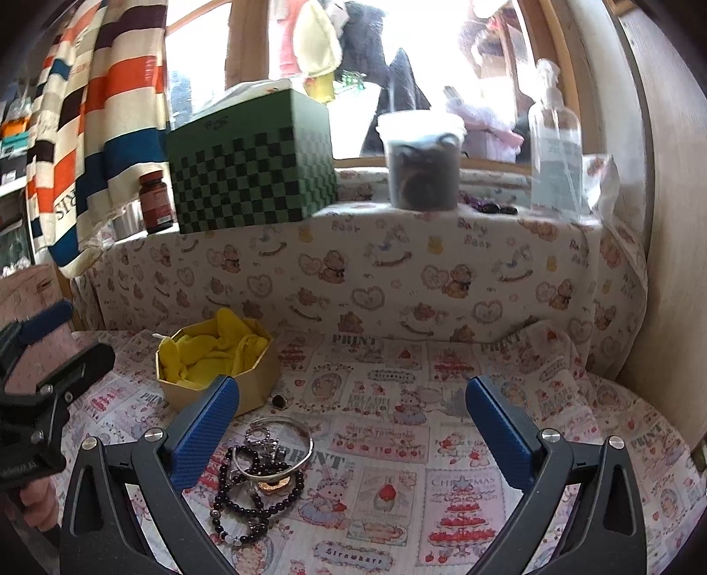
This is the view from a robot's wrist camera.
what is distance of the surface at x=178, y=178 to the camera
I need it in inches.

approximately 9.7 inches

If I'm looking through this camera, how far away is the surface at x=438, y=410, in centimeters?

approximately 20.6 centimeters

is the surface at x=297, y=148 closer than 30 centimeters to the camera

yes

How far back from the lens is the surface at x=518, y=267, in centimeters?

approximately 24.2 centimeters

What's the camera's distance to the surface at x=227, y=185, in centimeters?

approximately 24.1 centimeters

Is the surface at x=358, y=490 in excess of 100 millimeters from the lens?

yes

